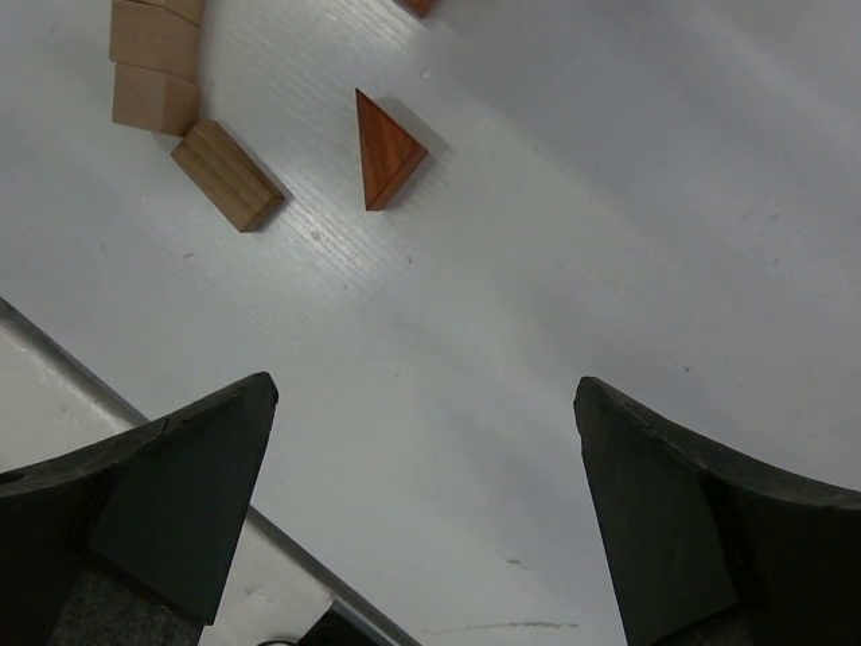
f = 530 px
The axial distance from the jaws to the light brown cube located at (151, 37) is 200 millimeters.
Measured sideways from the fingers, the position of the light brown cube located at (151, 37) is 145 millimeters to the left.
